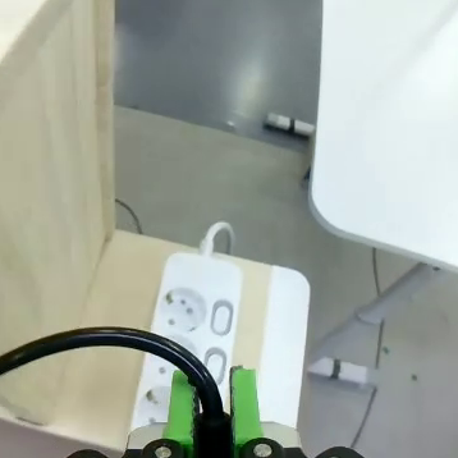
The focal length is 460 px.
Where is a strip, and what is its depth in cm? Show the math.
Pixel: (280, 340)
Edges: (263, 344), (305, 349)
Apparent size = sqrt((305 - 263)^2 + (349 - 344)^2) = 42 px
Actual size ≈ 4.0 cm
Distance from the camera = focal length * actual size / apparent size = 460 * 4.0 / 42 = 43.8 cm
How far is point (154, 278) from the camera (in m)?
0.430
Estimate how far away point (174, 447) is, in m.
0.106
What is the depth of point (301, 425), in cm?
132.5
